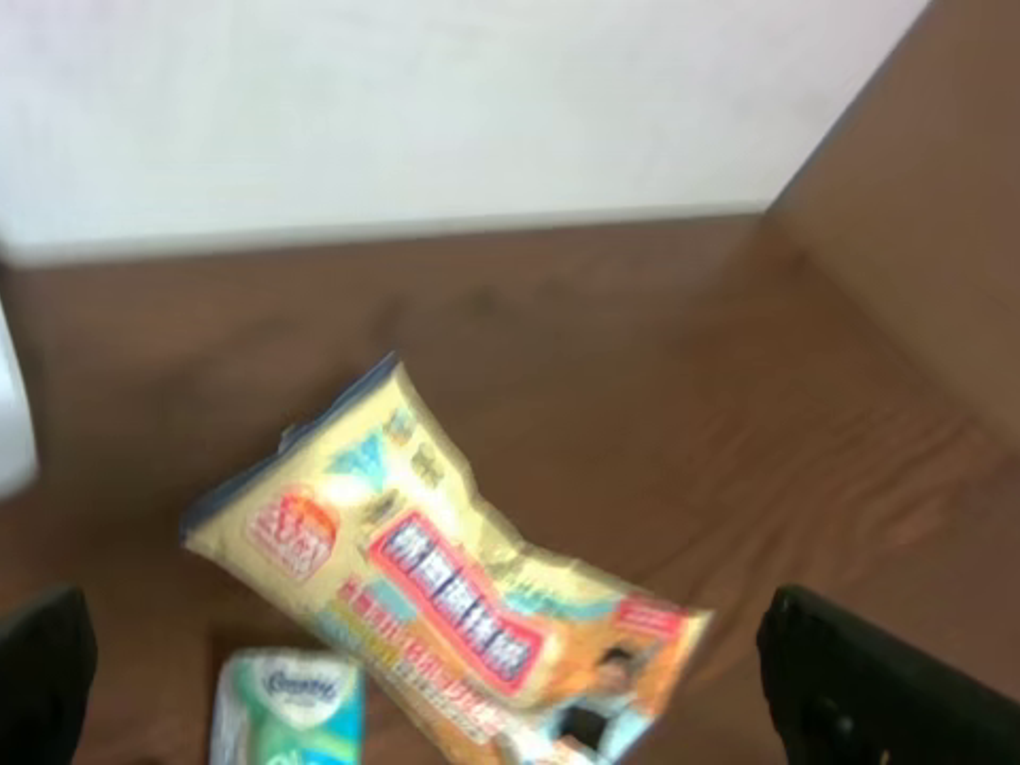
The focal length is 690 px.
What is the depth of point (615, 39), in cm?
45.8
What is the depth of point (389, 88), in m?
0.406
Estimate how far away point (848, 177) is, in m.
0.684
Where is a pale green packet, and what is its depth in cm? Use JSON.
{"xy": [292, 691], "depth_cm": 25.6}
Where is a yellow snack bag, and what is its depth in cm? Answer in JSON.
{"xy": [528, 655], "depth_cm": 29.1}
